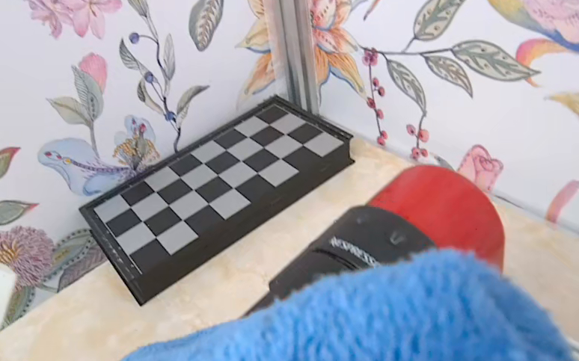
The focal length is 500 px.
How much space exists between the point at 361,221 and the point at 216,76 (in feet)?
1.47

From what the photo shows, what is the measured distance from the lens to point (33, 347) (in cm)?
49.7

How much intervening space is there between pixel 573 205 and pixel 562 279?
88 millimetres

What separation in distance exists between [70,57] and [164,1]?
12.8 centimetres

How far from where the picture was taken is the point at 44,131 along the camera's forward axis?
545 millimetres

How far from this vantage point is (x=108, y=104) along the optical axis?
23.11 inches

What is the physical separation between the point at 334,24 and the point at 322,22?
23 mm

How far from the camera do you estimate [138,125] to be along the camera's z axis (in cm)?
62.4

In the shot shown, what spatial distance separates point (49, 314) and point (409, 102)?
1.590 feet

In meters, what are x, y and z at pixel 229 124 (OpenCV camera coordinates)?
(-0.088, -0.072, 0.712)

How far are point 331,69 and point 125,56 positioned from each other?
287 millimetres

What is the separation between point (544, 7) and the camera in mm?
475

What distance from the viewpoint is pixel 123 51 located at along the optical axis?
580 millimetres

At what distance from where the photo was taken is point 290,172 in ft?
2.00

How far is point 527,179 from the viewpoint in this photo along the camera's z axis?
566mm

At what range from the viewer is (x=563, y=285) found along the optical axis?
1.584 feet

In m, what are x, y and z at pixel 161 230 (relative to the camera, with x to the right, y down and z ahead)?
(-0.147, 0.054, 0.559)

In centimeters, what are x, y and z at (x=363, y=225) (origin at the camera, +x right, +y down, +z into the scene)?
(3.9, 2.4, 27.9)
